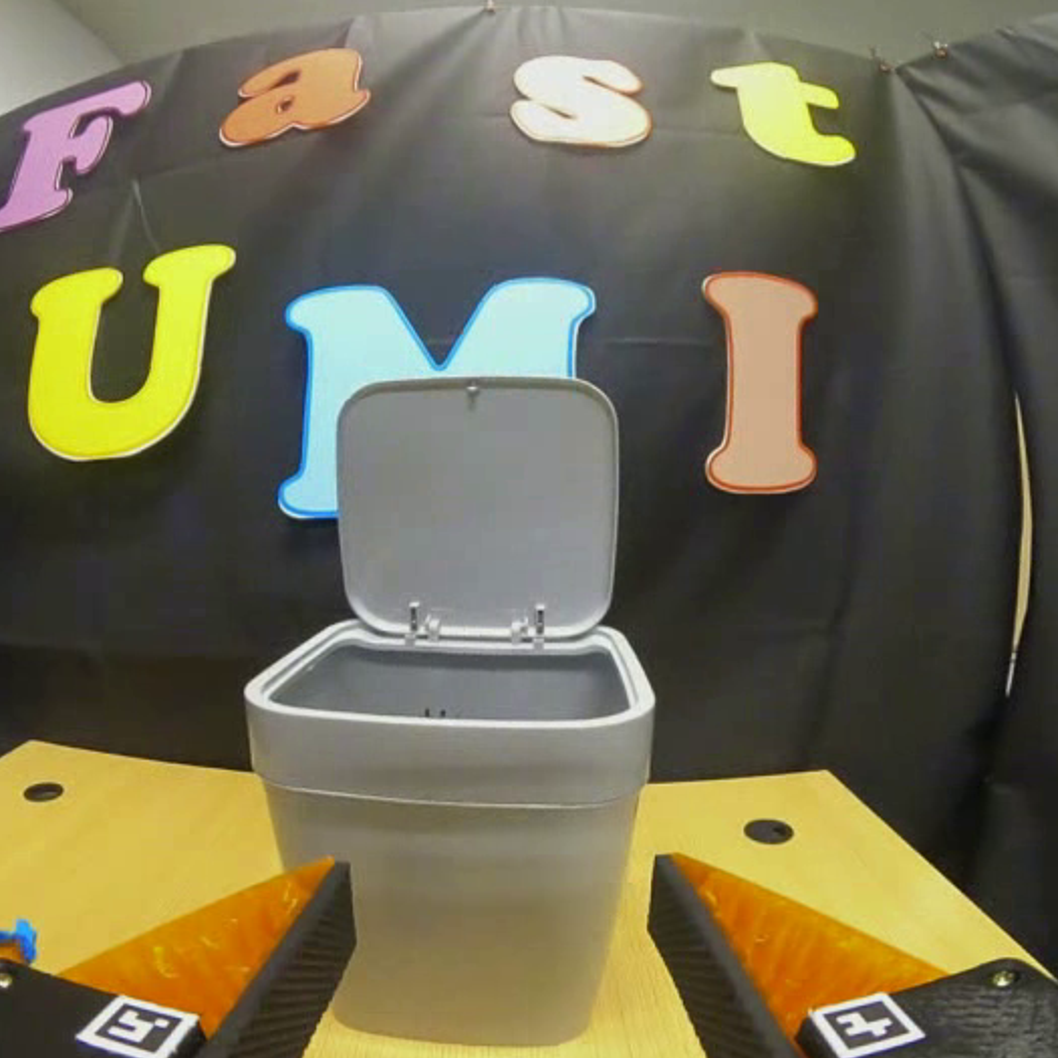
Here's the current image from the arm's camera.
[request] How wide is the lid located at [472, 452], so I know how far to open the claw, in centimeters? Number only.
[reply] 18.9
[request] In three-dimensional space, how far apart are the grey bin located at [482, 639] and the lid located at [472, 452], in centimeters? Number only.
[reply] 14.9
